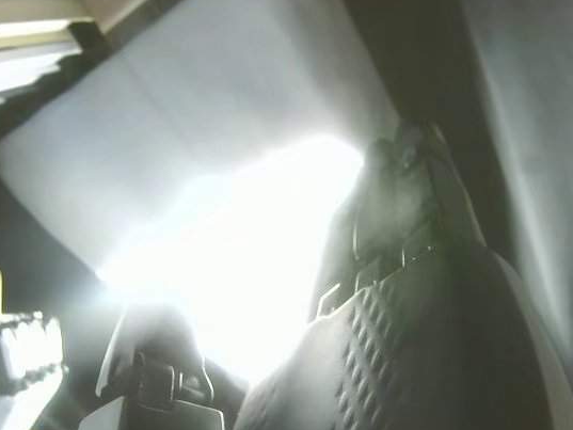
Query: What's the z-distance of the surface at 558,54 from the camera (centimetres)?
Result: 18.6 cm
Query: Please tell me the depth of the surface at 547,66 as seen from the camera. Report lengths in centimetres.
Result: 19.5 cm
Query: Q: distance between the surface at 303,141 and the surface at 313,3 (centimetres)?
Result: 11.5 cm
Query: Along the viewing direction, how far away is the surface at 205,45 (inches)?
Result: 13.5 in
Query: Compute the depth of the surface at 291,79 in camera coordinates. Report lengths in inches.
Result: 13.1 in
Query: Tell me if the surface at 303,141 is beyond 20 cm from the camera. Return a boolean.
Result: True
